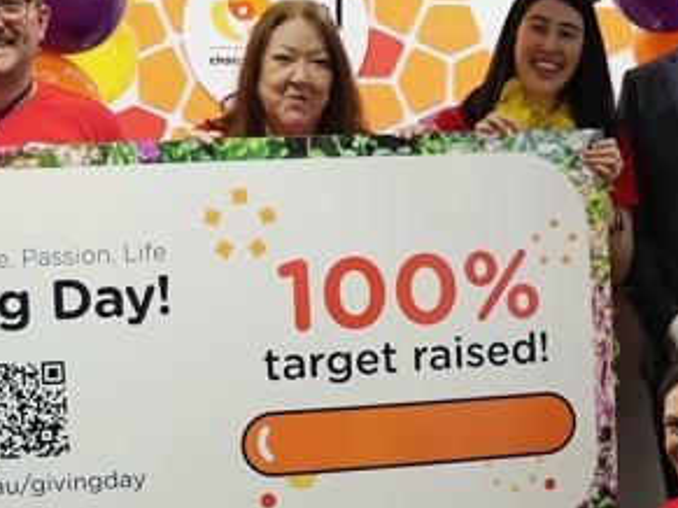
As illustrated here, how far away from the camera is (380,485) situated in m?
2.21

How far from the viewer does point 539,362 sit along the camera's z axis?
222 centimetres

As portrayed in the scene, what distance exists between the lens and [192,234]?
2.20 metres

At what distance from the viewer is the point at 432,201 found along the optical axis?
2.22 metres

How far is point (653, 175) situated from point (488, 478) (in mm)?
659

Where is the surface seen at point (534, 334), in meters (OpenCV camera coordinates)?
(0.33, 0.14, 2.22)

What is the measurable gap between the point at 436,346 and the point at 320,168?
35cm

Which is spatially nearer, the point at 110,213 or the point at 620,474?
the point at 110,213

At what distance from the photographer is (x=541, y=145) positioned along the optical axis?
87.4 inches

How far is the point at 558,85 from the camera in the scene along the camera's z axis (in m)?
2.49

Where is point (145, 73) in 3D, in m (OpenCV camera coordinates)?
(-0.82, -0.77, 5.72)

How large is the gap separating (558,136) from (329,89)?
0.41 m

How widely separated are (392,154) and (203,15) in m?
3.62

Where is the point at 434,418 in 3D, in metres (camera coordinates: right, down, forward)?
(0.16, 0.27, 2.21)

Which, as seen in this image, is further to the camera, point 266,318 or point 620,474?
point 620,474

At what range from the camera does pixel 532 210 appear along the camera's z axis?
2215 mm

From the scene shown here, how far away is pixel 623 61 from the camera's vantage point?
18.3ft

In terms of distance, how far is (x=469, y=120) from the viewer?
8.41ft

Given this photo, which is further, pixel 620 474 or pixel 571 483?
pixel 620 474

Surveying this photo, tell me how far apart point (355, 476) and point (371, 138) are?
563 mm

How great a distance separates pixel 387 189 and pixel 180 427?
0.52m
